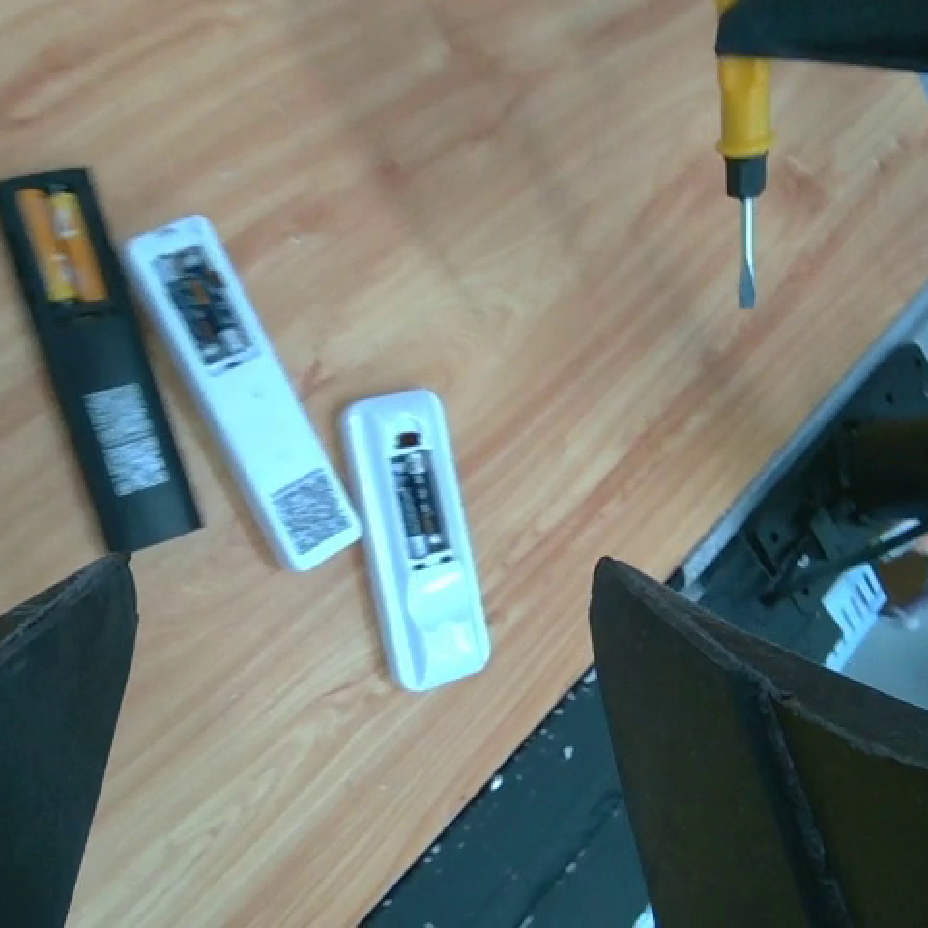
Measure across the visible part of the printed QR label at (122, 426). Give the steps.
True size ≈ 4.1 cm
Edges: (110, 389), (144, 490)
Size in the image = √((144 - 110)² + (490 - 389)²) = 107 px
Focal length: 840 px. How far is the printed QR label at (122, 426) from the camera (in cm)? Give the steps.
Depth = focal length × true size / size in the image = 840 × 4.1 / 107 = 32.2 cm
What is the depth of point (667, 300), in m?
0.467
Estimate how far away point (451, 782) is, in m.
0.393
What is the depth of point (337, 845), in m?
0.367
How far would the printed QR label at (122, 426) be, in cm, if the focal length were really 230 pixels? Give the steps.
Depth = focal length × true size / size in the image = 230 × 4.1 / 107 = 8.8 cm
